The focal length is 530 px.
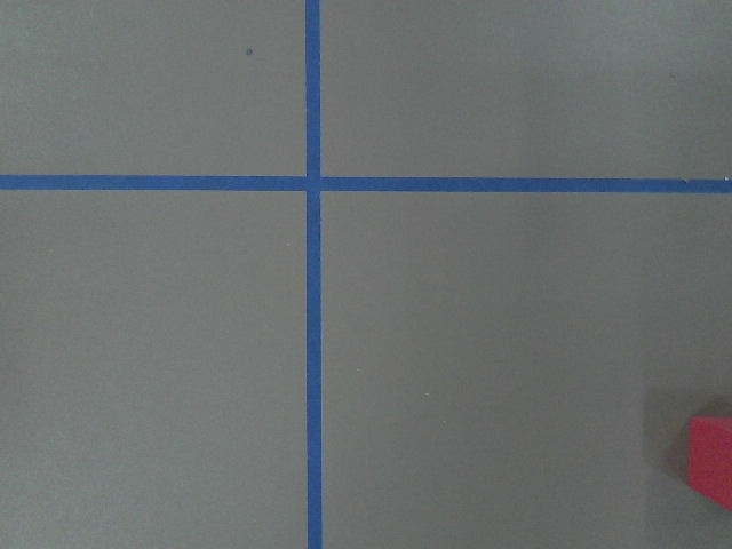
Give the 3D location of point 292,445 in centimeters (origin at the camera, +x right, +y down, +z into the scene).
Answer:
(-5.1, 11.7, 36.8)

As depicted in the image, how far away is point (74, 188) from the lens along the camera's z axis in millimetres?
361

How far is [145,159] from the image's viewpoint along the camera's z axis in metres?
0.364

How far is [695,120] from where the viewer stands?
38.3 cm

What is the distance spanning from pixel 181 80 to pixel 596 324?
0.337 meters

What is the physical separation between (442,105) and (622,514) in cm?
31.9

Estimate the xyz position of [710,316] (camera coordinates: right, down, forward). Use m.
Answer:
(0.249, 0.029, 0.383)

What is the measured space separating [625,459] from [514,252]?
0.169 metres

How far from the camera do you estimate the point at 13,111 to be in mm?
360

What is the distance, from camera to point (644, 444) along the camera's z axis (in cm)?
38.0

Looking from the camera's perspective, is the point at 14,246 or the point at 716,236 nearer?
the point at 14,246

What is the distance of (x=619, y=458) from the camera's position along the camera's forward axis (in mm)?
379

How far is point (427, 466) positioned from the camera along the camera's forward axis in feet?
1.223

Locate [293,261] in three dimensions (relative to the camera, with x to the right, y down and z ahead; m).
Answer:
(-0.050, -0.011, 0.369)

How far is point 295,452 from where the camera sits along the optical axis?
0.369 metres

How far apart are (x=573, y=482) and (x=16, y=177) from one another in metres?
0.441

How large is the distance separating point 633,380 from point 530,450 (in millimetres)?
89

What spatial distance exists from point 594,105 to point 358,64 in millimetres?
171

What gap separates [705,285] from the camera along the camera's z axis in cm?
38.3
